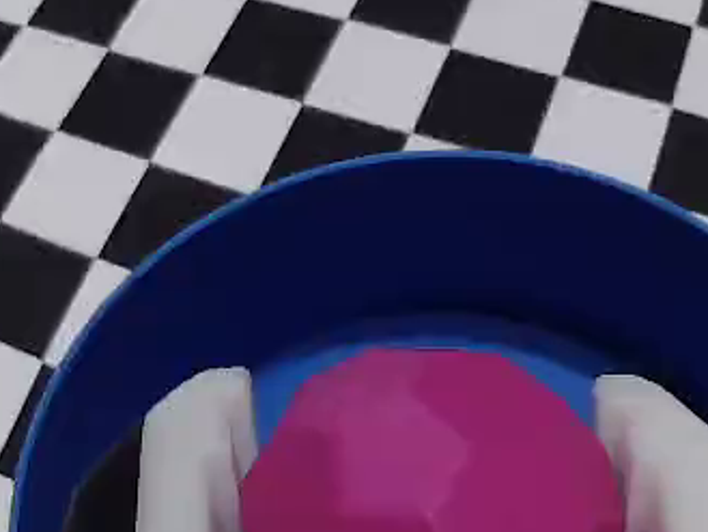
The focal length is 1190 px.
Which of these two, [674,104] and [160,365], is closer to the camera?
[160,365]

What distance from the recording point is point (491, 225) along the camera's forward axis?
6.29 inches

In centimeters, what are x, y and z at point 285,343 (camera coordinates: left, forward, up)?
(1.0, 17.3, -1.1)

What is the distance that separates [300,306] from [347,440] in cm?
7.2

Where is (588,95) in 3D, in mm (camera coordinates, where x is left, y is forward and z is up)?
(-40, 200, 29)

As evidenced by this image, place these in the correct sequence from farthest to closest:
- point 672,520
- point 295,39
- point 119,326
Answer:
point 295,39, point 119,326, point 672,520

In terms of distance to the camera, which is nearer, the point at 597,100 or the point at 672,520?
the point at 672,520

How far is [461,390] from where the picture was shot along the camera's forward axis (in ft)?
0.331

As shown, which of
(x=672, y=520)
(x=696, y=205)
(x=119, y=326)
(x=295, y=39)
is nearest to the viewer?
(x=672, y=520)

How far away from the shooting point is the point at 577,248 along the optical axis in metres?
0.158

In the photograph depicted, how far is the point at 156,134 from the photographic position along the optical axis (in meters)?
0.200

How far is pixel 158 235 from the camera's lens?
190 millimetres

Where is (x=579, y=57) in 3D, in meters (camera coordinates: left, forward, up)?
(-0.040, 0.204, 0.037)

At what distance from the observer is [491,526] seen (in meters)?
0.092

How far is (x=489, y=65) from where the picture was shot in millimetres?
204

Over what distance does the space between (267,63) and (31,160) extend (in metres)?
0.046

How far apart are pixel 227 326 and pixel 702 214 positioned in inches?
3.15

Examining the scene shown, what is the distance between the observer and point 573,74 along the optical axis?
20.2cm

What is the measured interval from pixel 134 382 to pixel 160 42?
80 millimetres

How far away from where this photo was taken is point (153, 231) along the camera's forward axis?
0.625ft

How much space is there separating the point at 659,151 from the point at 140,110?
3.53 inches

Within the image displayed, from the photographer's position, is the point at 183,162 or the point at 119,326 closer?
the point at 119,326
